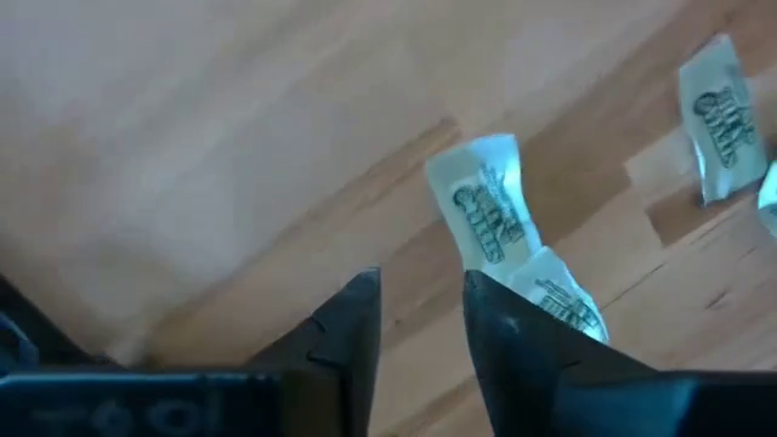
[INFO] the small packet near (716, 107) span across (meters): 0.025
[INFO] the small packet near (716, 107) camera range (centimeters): 14.9
